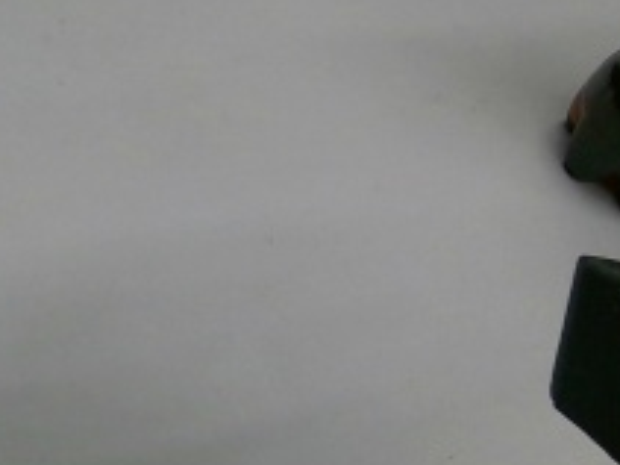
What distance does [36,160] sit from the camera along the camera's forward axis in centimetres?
17.4

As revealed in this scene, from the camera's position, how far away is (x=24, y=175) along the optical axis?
170 mm

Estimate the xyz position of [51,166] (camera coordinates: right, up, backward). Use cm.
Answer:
(-7.4, 1.9, -17.5)

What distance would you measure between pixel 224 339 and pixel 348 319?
0.124 ft

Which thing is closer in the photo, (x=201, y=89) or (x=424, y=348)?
(x=424, y=348)

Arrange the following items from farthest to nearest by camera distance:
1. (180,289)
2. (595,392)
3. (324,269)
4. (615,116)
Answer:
(615,116) → (324,269) → (180,289) → (595,392)

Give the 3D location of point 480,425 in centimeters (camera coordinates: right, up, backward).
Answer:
(4.6, -5.3, -18.1)

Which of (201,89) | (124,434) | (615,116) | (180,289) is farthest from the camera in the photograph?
(615,116)

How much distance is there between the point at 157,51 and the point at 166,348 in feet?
0.359

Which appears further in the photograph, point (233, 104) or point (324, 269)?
point (233, 104)

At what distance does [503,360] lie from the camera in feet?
0.645

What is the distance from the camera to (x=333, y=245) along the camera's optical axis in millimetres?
197

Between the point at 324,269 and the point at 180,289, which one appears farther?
the point at 324,269

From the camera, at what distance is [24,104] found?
184mm

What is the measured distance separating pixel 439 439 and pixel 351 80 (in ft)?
0.433

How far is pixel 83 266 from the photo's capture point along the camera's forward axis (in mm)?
162

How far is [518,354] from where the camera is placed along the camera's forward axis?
0.656 feet

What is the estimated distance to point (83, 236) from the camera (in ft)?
0.546

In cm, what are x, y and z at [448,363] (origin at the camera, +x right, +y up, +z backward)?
(3.9, -3.8, -18.9)

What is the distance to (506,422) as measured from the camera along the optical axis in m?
0.185

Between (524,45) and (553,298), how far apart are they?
0.128 meters

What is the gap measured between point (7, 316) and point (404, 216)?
0.126 meters

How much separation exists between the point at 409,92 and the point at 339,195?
64 millimetres
